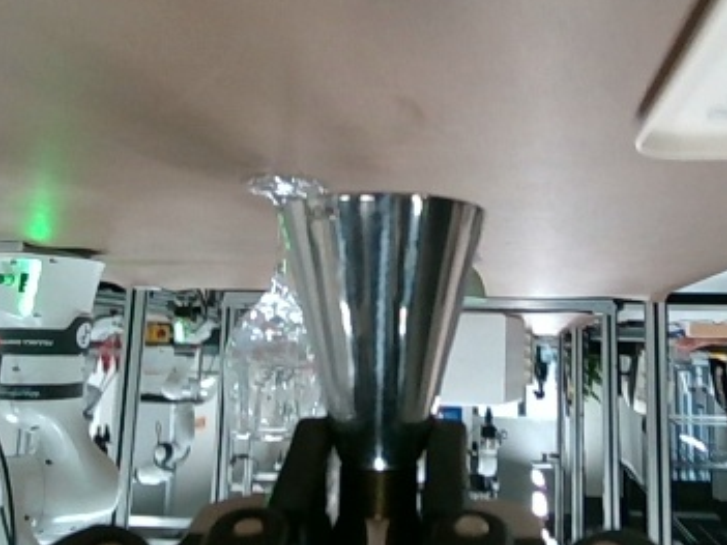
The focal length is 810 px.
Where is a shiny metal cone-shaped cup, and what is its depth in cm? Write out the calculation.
Pixel: (377, 262)
Opposite edges: (381, 193), (381, 469)
Size in pixels = 469 - 193 = 276 px
Physical size ≈ 4.9 cm
Distance from the camera = focal length * physical size / size in pixels = 810 * 4.9 / 276 = 14.4 cm
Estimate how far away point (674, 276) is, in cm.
132.0
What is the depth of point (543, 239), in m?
0.934
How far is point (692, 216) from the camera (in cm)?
74.9
